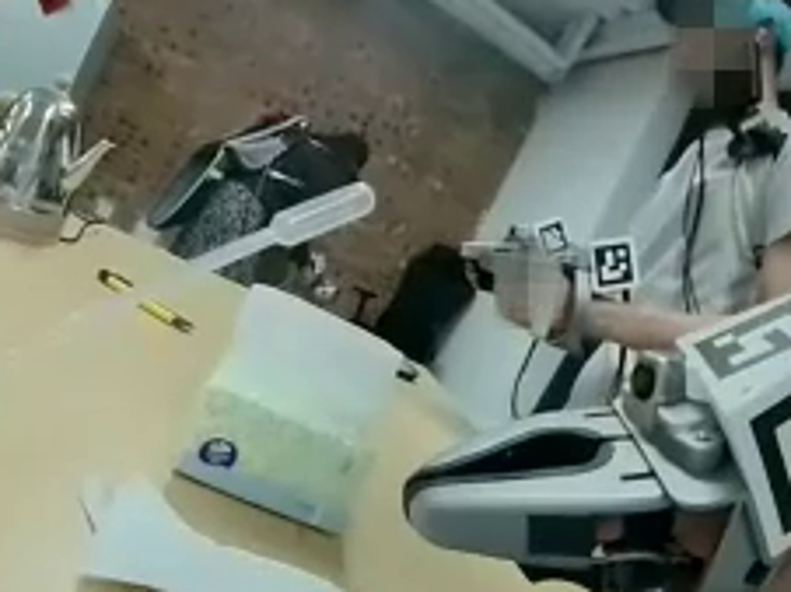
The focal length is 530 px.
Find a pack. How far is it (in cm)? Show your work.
Position in the image: (285, 425)
Endpoints: (256, 504), (334, 321)
Size in pixels = √((334 - 256)² + (504 - 321)²) = 199 px
Actual size ≈ 14.8 cm
Depth = focal length × actual size / size in pixels = 530 × 14.8 / 199 = 39.4 cm
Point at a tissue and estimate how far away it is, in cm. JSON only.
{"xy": [180, 562], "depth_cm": 27.6}
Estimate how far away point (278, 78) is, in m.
2.946
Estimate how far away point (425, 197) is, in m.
3.389
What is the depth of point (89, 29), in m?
2.148
